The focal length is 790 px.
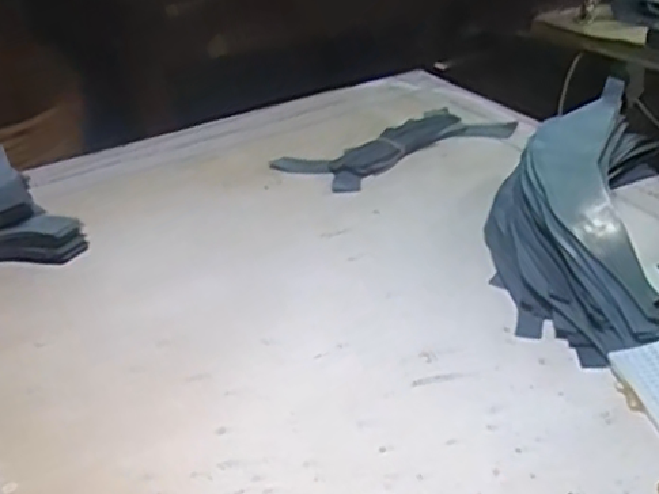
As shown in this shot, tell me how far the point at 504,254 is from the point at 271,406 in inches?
9.82

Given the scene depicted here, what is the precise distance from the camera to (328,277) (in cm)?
63.7

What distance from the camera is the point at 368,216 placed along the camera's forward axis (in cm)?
73.2

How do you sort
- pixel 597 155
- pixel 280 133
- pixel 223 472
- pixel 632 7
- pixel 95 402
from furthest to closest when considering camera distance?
1. pixel 632 7
2. pixel 280 133
3. pixel 597 155
4. pixel 95 402
5. pixel 223 472

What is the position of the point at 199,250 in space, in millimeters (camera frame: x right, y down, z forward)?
(-109, 3, 668)

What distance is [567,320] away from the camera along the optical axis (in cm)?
58.1

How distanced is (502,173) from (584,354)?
0.278 meters

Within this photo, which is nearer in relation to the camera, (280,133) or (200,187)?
(200,187)

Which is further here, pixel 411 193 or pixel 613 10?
pixel 613 10

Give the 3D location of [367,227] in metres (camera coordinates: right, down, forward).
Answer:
(0.034, -0.018, 0.715)

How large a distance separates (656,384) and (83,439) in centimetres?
37.6

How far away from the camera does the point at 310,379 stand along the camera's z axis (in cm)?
54.5

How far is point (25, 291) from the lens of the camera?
627mm

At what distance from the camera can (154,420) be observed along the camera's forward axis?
51.1 centimetres

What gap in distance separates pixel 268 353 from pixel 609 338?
24.4 centimetres

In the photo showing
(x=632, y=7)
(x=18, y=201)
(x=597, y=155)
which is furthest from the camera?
(x=632, y=7)

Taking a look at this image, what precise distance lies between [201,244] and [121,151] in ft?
0.717

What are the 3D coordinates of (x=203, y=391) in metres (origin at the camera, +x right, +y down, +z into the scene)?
(-0.084, 0.096, 0.530)

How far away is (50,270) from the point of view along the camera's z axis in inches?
25.56

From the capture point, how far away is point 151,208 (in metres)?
0.728

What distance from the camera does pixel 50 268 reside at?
25.60 inches

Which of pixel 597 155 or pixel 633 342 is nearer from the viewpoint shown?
pixel 633 342

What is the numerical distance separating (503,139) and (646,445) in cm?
45.2
